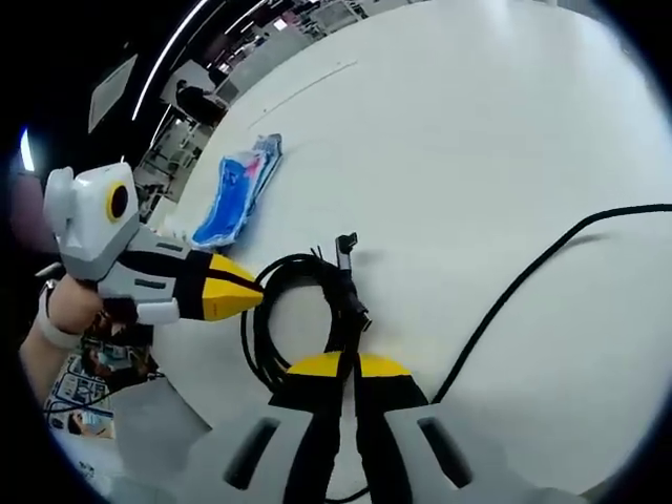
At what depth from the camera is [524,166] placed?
0.340 ft

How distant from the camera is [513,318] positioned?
88 millimetres

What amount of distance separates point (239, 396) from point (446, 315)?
7.97 inches

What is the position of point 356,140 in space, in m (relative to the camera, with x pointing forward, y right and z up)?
(0.195, 0.009, 0.112)

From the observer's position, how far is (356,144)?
0.632 feet

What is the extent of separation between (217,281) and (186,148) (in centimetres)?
490.2

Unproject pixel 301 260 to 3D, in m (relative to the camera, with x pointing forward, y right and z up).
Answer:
(0.163, -0.033, -0.004)

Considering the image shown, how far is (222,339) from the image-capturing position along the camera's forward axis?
20.9cm

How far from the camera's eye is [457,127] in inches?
5.52

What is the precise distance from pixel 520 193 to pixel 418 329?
0.344ft

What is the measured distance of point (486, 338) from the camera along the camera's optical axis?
3.65 inches

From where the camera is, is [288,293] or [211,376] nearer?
[288,293]

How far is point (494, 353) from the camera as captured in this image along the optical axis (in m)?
0.09

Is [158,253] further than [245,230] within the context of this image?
No

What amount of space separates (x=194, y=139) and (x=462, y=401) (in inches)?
178.72

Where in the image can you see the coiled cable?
(300, 316)

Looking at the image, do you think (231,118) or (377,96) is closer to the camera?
(377,96)

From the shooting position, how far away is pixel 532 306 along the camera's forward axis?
0.08 meters
